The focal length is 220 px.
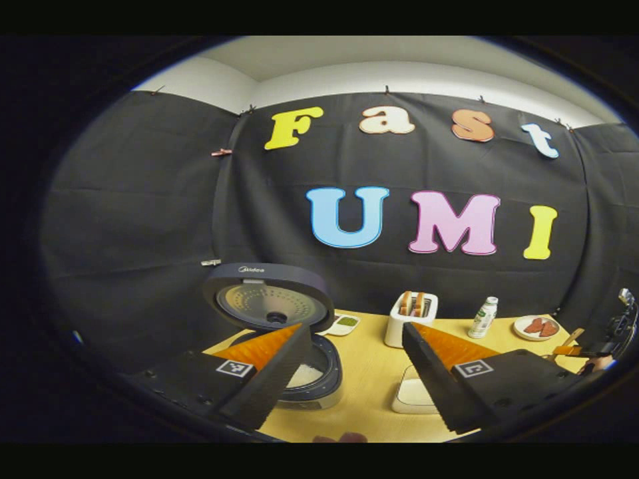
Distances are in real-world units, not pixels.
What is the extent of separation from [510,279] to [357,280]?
658 millimetres

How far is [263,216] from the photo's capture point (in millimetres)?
974

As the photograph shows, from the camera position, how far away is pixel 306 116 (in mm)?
838

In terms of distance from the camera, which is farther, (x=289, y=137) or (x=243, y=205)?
(x=243, y=205)

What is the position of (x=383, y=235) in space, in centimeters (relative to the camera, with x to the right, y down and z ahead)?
(24.4, -1.9, 79.1)

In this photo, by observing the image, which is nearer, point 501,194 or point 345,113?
point 501,194

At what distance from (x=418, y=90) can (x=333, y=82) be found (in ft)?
1.473

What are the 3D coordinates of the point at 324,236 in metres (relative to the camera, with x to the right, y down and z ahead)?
(0.020, -0.014, 0.879)

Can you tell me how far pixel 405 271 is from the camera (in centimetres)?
77.8

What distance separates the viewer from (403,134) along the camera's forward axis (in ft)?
2.299

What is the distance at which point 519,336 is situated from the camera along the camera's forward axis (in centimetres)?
39.6

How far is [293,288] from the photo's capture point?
0.302 m

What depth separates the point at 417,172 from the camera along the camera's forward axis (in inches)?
27.82

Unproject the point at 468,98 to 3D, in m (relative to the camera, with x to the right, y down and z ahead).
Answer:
(0.603, -0.723, 0.553)

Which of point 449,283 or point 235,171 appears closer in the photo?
point 449,283

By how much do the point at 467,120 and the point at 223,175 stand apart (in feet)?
3.924

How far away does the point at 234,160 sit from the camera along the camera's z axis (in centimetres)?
101.0

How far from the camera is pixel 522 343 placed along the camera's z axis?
35.4cm

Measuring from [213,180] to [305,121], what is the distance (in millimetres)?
579

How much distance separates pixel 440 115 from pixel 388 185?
1.413ft

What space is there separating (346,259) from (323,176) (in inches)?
15.76
